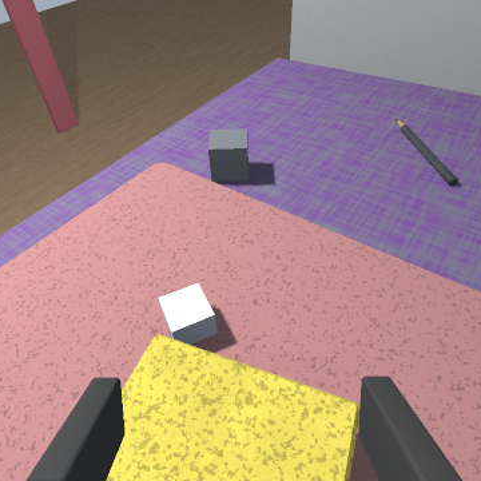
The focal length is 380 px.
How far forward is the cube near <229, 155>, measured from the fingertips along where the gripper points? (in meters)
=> about 0.216 meters
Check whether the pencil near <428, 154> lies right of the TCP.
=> yes
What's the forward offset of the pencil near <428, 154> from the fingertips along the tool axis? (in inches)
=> about 9.5 inches
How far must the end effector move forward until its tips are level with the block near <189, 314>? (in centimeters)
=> about 9.4 centimeters
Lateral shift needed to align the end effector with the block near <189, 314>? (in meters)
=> 0.028 meters to the left
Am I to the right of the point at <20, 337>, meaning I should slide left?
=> yes
